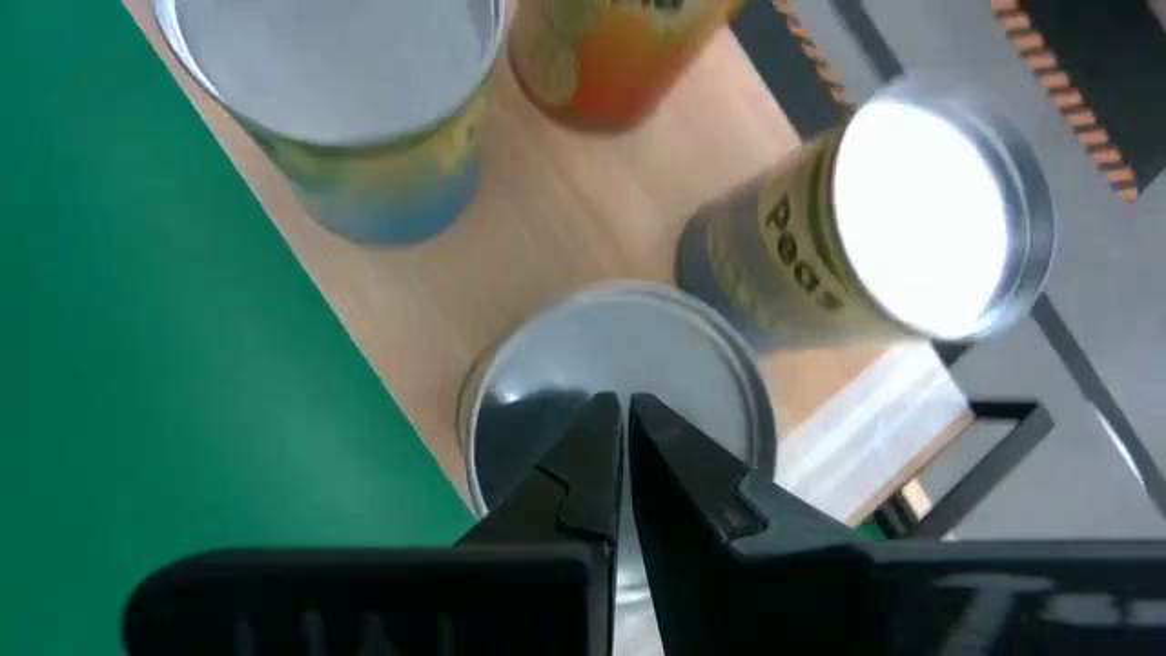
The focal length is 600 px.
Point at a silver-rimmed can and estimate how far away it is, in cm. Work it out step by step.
Pixel: (880, 243)
Edges: (808, 143), (934, 337)
Size in the image = √((934 − 808)² + (337 − 143)²) = 231 px
True size ≈ 5.8 cm
Depth = focal length × true size / size in the image = 600 × 5.8 / 231 = 15.1 cm
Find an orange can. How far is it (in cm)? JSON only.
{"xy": [602, 51], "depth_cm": 17.7}
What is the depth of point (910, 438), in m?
0.248
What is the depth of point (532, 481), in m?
0.073
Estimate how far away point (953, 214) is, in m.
0.150
